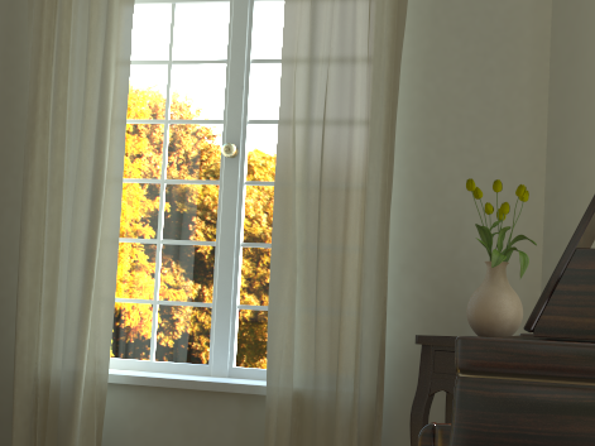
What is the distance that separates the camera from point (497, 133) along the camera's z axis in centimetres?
467

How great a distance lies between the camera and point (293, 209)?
15.4ft

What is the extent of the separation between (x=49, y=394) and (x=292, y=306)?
117cm

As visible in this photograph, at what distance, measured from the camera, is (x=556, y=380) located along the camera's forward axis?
4.68 feet

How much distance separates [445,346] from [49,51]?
223cm

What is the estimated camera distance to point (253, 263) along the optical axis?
5211mm

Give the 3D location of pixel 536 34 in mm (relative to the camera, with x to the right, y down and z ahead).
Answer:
(980, -774, 4668)

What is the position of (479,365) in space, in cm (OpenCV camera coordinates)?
(23, 18, 145)

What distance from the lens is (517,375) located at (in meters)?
1.44

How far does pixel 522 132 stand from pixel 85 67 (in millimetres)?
1928

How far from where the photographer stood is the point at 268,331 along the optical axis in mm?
4649

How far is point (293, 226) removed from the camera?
15.4ft

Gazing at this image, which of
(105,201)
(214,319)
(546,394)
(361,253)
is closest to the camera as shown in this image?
(546,394)

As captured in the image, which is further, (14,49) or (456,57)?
(14,49)

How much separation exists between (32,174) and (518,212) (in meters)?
2.11

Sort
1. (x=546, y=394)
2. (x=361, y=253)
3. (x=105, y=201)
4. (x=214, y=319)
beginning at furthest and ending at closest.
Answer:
1. (x=214, y=319)
2. (x=105, y=201)
3. (x=361, y=253)
4. (x=546, y=394)

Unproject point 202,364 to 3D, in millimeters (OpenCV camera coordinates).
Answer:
(-444, 663, 5224)

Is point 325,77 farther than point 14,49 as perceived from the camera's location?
No

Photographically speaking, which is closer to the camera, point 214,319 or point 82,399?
point 82,399

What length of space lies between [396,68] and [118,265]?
66.8 inches

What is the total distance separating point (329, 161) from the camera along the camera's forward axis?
183 inches

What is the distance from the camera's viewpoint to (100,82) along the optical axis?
4890mm

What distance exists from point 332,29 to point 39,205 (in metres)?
1.51
